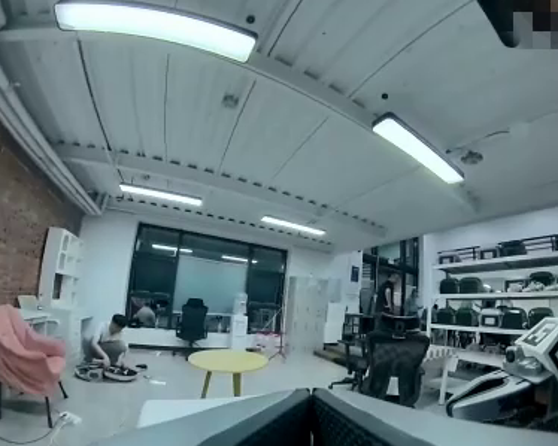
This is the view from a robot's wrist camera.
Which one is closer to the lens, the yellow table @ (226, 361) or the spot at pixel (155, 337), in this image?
yellow table @ (226, 361)
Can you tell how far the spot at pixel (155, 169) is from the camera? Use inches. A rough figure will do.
121
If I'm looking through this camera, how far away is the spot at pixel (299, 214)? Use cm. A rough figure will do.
420
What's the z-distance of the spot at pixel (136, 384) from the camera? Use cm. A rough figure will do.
218
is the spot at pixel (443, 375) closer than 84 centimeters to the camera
no
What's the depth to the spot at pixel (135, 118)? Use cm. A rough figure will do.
235
